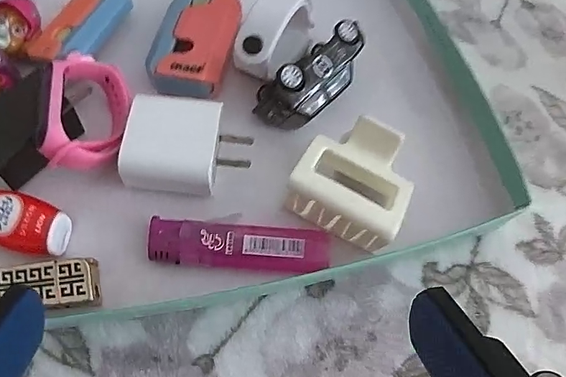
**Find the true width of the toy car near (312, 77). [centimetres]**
2.7 centimetres

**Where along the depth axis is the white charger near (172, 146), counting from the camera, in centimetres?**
19.4 centimetres

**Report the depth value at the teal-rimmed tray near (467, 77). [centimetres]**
21.2 centimetres

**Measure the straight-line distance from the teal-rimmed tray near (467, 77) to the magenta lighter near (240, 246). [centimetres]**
15.2 centimetres

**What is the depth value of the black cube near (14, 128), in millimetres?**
200 millimetres

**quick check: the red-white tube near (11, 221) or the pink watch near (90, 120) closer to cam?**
the red-white tube

